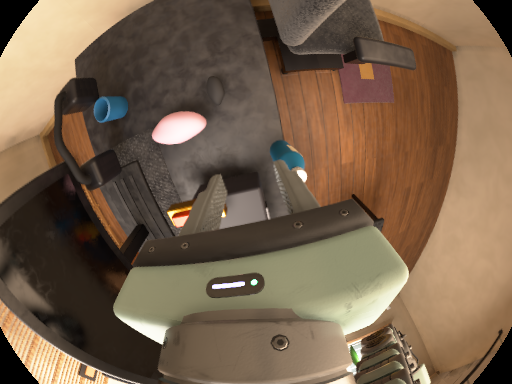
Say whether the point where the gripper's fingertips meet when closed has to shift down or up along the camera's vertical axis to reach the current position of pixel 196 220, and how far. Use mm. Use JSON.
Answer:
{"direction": "down", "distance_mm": 34}

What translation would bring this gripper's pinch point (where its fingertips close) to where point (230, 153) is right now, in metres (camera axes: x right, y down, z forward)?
(-0.070, -0.102, 0.333)

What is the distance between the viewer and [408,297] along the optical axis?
2446 mm

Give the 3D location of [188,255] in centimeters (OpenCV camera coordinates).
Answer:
(-2.8, 2.7, 6.6)

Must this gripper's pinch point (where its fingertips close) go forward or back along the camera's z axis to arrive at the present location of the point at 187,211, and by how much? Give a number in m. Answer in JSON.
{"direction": "forward", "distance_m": 0.229}

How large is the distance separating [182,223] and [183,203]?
2.25 inches

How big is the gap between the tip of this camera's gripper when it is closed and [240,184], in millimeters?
298

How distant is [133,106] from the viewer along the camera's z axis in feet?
1.381

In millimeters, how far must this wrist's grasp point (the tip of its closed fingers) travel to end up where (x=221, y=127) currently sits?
355

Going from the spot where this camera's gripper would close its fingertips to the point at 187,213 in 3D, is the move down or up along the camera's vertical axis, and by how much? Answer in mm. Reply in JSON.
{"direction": "down", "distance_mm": 68}

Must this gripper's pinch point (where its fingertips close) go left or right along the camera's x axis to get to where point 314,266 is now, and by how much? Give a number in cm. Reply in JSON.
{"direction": "right", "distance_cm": 2.5}

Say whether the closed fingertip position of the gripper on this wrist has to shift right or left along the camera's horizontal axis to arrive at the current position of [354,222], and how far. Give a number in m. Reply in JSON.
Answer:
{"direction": "right", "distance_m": 0.046}

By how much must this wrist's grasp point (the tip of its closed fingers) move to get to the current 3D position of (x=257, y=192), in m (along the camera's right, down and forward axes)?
(0.011, 0.016, 0.263)

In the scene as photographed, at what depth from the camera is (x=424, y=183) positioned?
146.8 cm

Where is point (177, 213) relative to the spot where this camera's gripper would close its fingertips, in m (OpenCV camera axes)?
(-0.195, 0.071, 0.232)

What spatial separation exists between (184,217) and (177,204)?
0.062 m

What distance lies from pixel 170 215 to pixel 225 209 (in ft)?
0.505

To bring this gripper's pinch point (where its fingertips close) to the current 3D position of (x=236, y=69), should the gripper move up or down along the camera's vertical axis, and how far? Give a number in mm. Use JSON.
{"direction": "up", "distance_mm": 328}

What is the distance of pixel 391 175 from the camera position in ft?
4.602

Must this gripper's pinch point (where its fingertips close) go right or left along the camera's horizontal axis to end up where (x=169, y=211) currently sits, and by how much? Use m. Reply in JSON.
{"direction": "left", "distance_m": 0.223}
